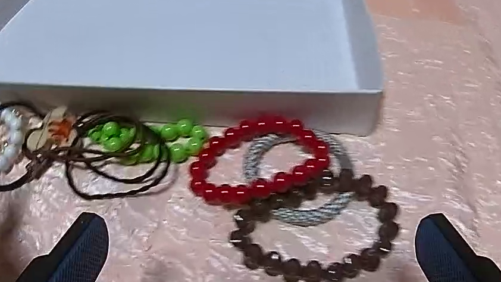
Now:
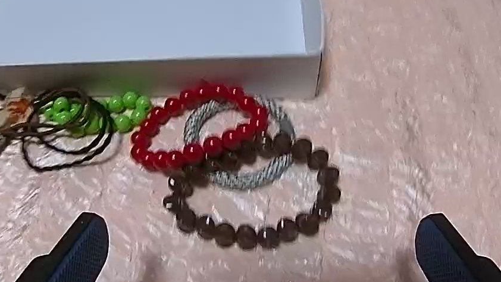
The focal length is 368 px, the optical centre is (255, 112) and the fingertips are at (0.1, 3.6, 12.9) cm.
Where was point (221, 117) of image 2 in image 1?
[279, 150]
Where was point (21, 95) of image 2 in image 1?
[62, 115]
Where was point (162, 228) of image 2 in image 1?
[226, 263]
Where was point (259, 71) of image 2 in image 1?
[318, 106]
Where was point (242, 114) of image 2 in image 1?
[302, 148]
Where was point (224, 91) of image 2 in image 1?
[284, 125]
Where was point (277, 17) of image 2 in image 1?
[325, 48]
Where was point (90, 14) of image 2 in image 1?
[129, 31]
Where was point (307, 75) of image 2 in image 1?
[365, 111]
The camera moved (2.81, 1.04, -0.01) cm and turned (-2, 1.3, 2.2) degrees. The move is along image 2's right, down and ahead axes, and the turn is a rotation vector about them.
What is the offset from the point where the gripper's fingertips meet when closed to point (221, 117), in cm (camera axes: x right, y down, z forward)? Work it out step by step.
Match in image 1: (279, 150)
Lens distortion: small
With the camera's turn undone = (279, 150) rotated by (2, -1.3, -2.2) degrees = (272, 136)
Parallax in x = 272 − 221 = 51 px
Pixels from centre = 272 − 255 = 17 px
Depth = (focal length × move right − pixels from centre × move ahead) / parallax = (368 × 2.81 − 17 × (-0.01)) / 51 = (1034.08 − (-0.17)) / 51 = 1034.25 / 51 = 20.3 cm
Right of the camera = (x − centre x) × depth / focal length = (221 − 255) × 20.3 / 368 = -1.9 cm
Down from the camera = (y − centre y) × depth / focal length = (117 − 112) × 20.3 / 368 = 0.3 cm
From the fingertips = (right, down, depth) − fingertips = (-1.9, 0.3, 20.3) − (0.1, 3.6, 12.9) = (-2.0, -3.3, 7.4) cm
Between the fingers? no
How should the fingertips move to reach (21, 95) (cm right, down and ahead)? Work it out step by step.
Match in image 1: (62, 115)
Lens distortion: too large to triangulate
Depth by eye ≈ 20.6 cm
Right of the camera ≈ -15.4 cm
Down from the camera ≈ -1.2 cm
From the fingertips = (right, down, depth) − fingertips = (-15.4, -1.2, 20.6) − (0.1, 3.6, 12.9) = (-15.5, -4.8, 7.7) cm
Between the fingers? no
